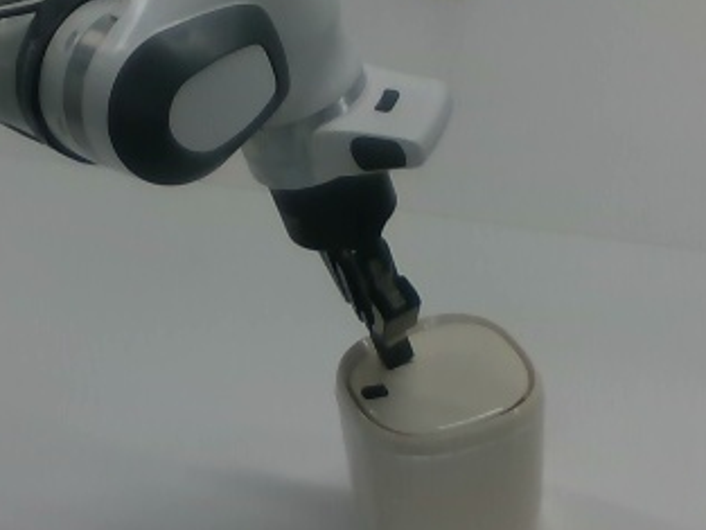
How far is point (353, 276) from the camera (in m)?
0.887
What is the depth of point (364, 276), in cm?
86.2
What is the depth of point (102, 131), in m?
0.725
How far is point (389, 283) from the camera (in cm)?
86.1
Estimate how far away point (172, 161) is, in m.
0.732
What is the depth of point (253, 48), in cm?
73.3
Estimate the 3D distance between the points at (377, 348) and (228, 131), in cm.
25.9
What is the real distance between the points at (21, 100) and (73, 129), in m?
0.054
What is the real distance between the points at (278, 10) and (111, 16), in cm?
9.2
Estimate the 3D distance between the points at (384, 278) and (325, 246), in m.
0.043
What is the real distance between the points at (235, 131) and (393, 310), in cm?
18.1
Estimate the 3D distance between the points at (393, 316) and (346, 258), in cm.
5.1
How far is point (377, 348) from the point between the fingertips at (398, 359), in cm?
2.4
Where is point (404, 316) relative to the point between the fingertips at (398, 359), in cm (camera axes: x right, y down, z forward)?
-0.4, -3.3, -7.9
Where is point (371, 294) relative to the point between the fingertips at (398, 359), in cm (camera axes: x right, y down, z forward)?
-2.5, -4.7, -6.8
